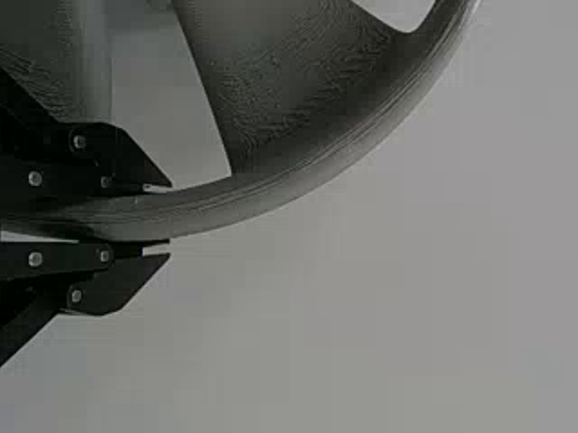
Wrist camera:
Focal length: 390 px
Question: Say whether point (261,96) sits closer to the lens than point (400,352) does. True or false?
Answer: True

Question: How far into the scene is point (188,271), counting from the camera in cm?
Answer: 23.1

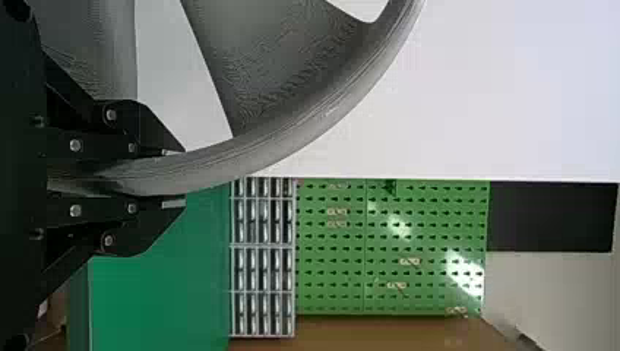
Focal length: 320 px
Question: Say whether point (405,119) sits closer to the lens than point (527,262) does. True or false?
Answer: True

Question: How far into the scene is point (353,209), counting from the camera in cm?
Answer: 125.4

